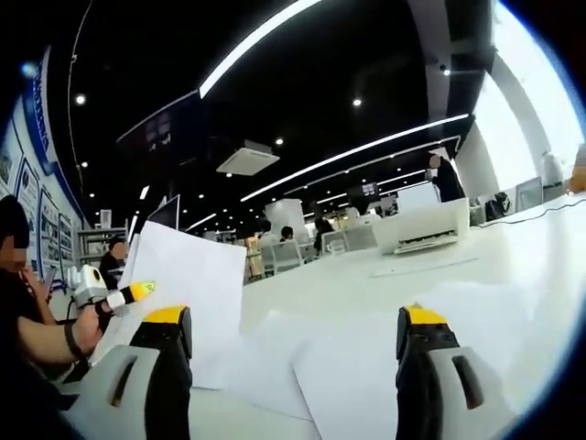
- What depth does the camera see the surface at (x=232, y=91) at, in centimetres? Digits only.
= 206.6
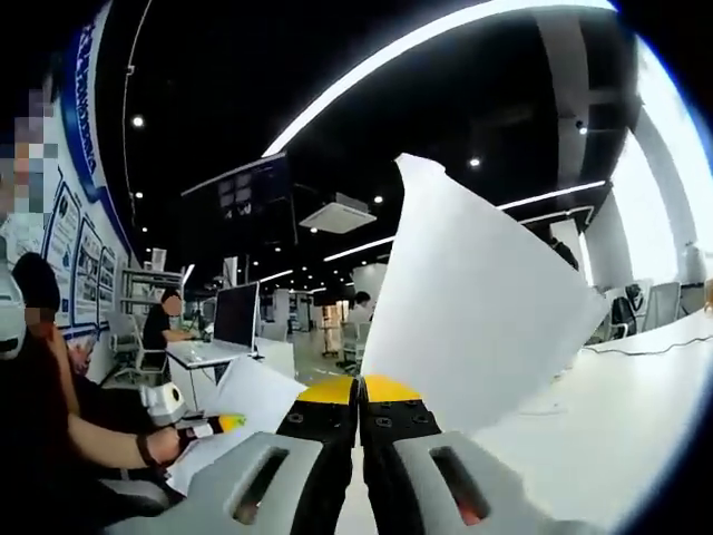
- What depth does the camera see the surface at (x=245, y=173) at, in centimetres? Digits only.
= 77.7
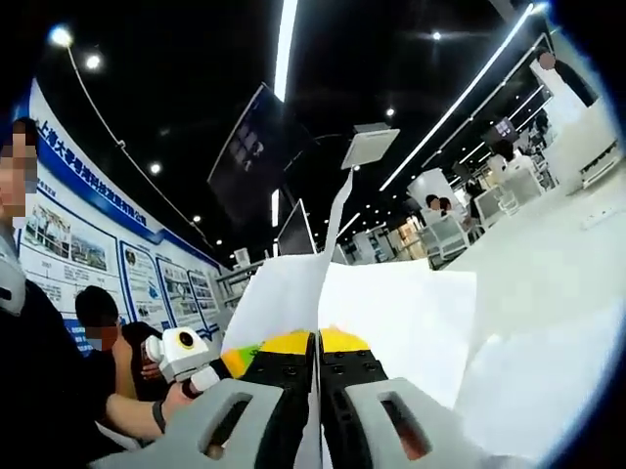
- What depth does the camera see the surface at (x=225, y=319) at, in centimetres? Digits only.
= 339.4
